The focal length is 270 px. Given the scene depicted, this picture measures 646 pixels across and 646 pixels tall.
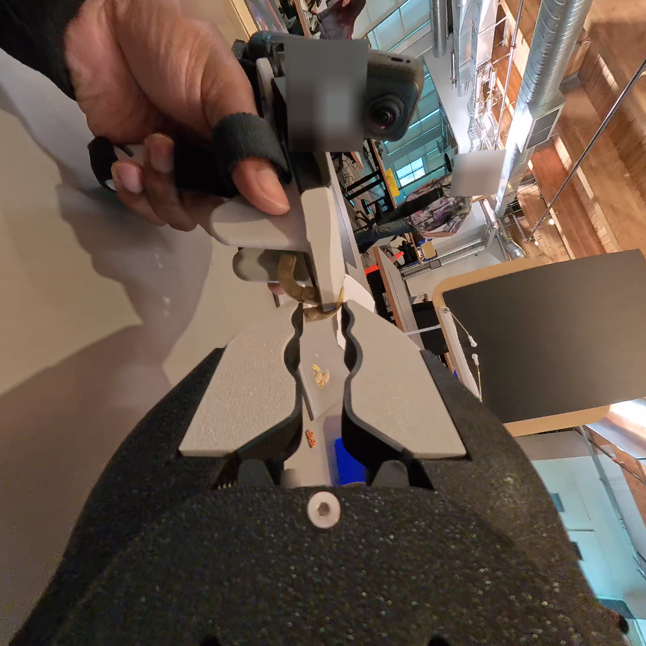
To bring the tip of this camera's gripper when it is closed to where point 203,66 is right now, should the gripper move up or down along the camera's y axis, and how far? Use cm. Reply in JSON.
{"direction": "up", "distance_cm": 10.6}

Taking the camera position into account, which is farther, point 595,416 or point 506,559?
point 595,416

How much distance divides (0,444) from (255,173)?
0.149m

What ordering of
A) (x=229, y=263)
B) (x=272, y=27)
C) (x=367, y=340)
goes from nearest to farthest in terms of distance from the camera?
(x=367, y=340) → (x=229, y=263) → (x=272, y=27)

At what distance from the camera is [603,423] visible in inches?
159.94

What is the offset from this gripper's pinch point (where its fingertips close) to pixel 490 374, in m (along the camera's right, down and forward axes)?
(0.336, 0.113, 0.400)

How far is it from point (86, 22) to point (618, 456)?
7.504m

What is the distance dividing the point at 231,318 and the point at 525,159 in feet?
18.877

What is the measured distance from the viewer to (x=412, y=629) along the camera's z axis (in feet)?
0.123

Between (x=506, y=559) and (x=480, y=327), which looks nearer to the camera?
(x=506, y=559)

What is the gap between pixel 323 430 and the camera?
31.4cm

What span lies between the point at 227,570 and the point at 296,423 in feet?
0.112

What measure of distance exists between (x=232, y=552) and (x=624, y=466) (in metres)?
7.319

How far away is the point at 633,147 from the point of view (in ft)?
10.398

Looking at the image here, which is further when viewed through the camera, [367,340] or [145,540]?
[367,340]

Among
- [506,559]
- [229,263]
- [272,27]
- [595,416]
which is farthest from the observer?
[595,416]

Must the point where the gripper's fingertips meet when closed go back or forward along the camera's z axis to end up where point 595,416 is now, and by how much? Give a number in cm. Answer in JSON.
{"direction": "forward", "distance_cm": 34.7}

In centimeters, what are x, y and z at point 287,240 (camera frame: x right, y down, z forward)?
(-1.7, -3.9, 12.7)

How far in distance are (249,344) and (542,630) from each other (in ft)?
0.291

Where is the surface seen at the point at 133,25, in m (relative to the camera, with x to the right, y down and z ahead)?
(-0.081, -0.127, 0.116)

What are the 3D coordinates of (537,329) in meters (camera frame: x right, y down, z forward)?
(0.433, 0.013, 0.546)

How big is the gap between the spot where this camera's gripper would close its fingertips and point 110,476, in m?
0.106

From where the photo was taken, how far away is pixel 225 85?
12.2 centimetres

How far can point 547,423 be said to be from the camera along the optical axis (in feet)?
1.651

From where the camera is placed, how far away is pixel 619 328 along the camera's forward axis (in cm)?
53.0

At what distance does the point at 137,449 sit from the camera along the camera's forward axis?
2.47 inches

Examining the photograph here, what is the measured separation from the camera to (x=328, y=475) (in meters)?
0.294
